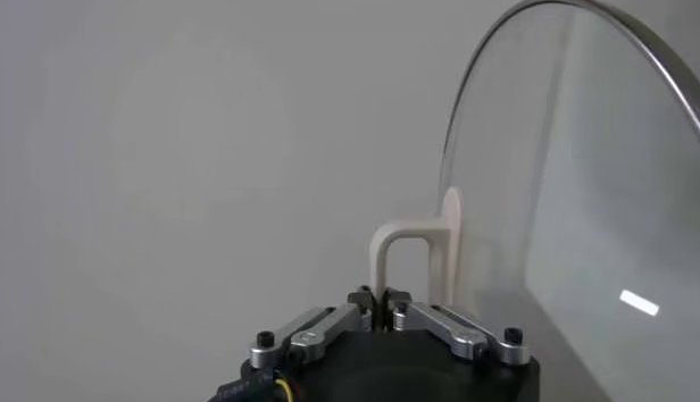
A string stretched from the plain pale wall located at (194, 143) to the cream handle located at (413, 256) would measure 13.6 in.
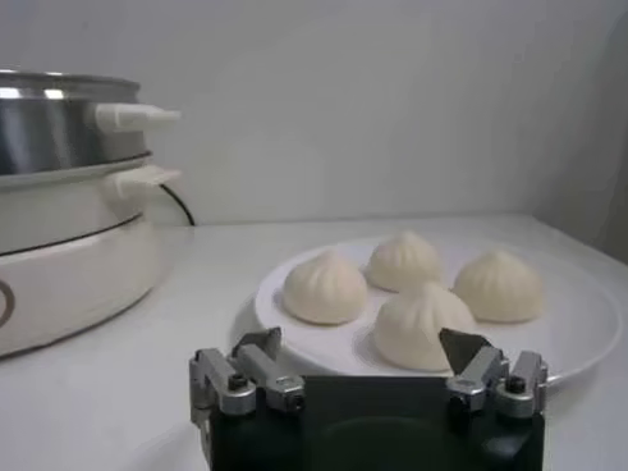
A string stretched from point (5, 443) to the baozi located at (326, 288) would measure 9.2 in.
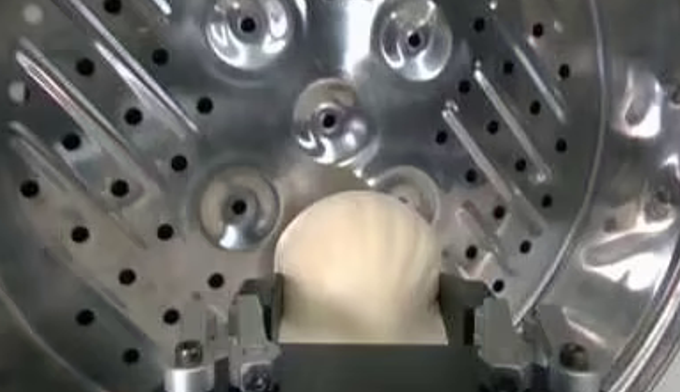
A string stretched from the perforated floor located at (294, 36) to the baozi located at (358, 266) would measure 3.7 in.
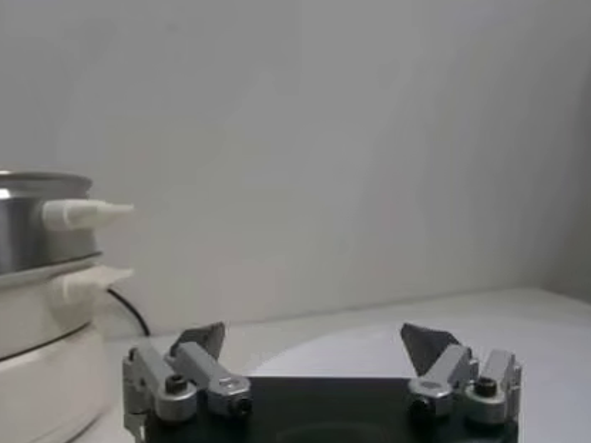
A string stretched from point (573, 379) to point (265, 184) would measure 17.9 in.
